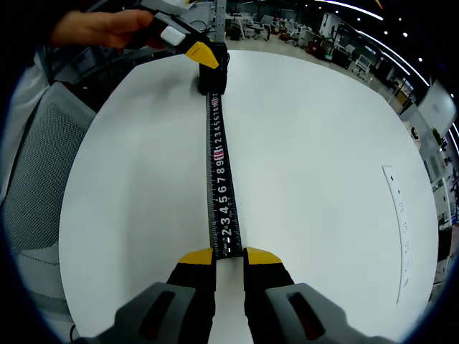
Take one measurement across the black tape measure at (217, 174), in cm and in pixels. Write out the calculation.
Actual span ≈ 2.4 cm
Edges: (207, 176), (230, 173)
Apparent span = sqrt((230 - 207)^2 + (176 - 173)^2) = 23 px
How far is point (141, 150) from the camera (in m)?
0.17
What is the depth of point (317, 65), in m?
0.38
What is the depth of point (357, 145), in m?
0.20
